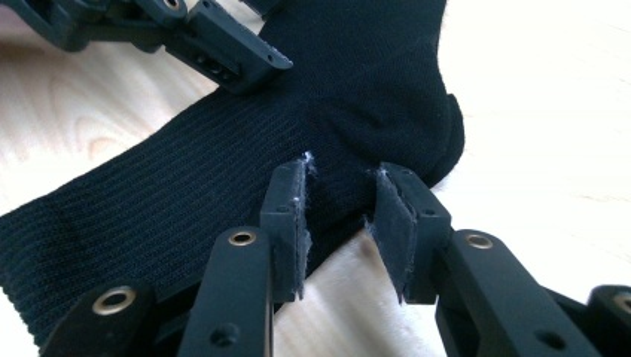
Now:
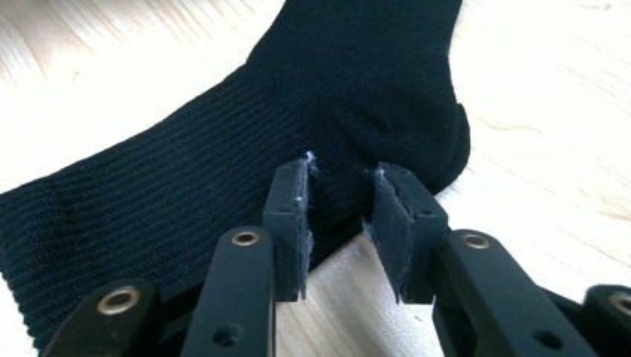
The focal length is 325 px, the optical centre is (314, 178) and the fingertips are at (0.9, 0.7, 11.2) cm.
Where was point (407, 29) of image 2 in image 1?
[394, 22]
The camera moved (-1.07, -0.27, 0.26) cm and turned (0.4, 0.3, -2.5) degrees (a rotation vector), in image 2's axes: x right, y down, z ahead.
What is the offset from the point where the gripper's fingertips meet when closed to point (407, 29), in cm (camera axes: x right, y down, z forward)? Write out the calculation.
Same point in image 1: (394, 22)
Lens distortion: small
Corrected for the turn = (394, 22) rotated by (-0.4, -0.3, 2.5) degrees = (399, 29)
Disparity in x = 399 − 407 = -8 px, too small to triangulate
Estimated depth ≈ 14.2 cm
Right of the camera = (x − centre x) × depth ÷ focal length = (407 − 314) × 14.2 ÷ 325 = 4.1 cm
Down from the camera = (y − centre y) × depth ÷ focal length = (29 − 178) × 14.2 ÷ 325 = -6.5 cm
From the fingertips = (right, down, depth) − fingertips = (4.1, -6.5, 14.2) − (0.9, 0.7, 11.2) = (3.2, -7.2, 3.0) cm
Between the fingers? no
